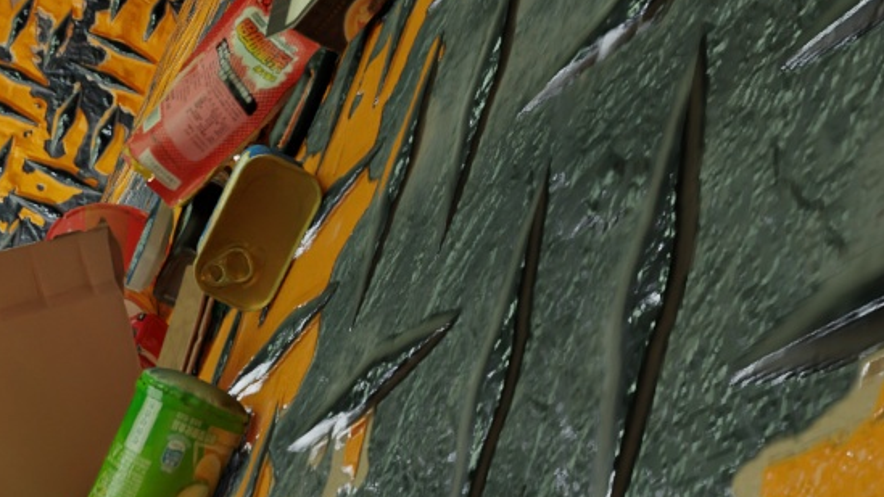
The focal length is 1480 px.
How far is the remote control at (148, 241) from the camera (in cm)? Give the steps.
Edges: (168, 204), (135, 292)
Actual span parallel to the image plane ~ 8.2 cm
Apparent span = sqrt((168 - 135)**2 + (292 - 204)**2) = 94 px
Depth = focal length * actual span / apparent span = 1480 * 8.2 / 94 = 129.1 cm
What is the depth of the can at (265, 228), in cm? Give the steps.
Edges: (288, 157), (223, 303)
Actual span parallel to the image plane ~ 10.8 cm
Apparent span = sqrt((288 - 223)**2 + (303 - 157)**2) = 160 px
Depth = focal length * actual span / apparent span = 1480 * 10.8 / 160 = 99.9 cm
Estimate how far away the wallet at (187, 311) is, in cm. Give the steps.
Edges: (195, 262), (166, 368)
Actual span parallel to the image plane ~ 8.7 cm
Apparent span = sqrt((195 - 166)**2 + (368 - 262)**2) = 110 px
Depth = focal length * actual span / apparent span = 1480 * 8.7 / 110 = 117.1 cm
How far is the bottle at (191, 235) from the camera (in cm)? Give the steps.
Edges: (227, 163), (164, 306)
Actual span parallel to the image plane ~ 14.1 cm
Apparent span = sqrt((227 - 164)**2 + (306 - 163)**2) = 156 px
Depth = focal length * actual span / apparent span = 1480 * 14.1 / 156 = 133.8 cm
